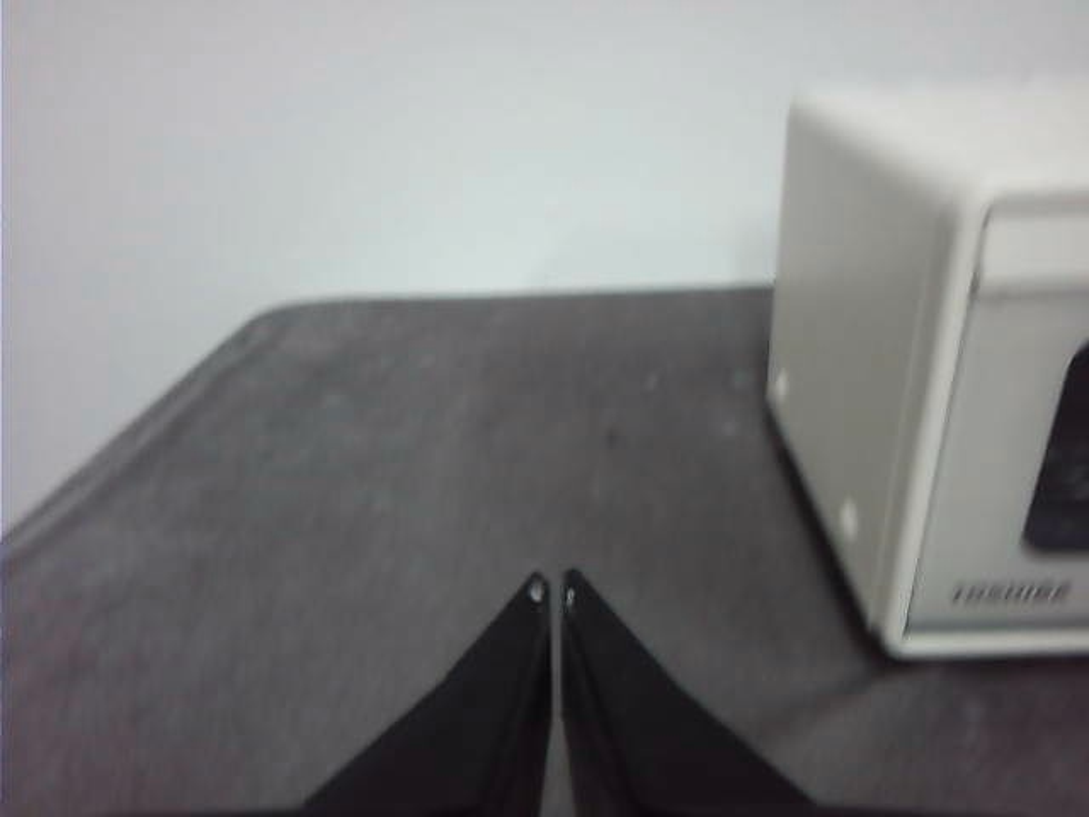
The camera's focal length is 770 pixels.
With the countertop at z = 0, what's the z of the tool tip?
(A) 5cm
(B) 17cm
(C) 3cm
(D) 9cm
(B) 17cm
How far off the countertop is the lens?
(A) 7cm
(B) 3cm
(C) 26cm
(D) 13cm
(C) 26cm
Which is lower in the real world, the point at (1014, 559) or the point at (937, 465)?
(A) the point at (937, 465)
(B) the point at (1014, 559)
(B) the point at (1014, 559)
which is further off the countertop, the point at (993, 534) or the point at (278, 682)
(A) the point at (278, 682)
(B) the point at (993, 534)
(B) the point at (993, 534)
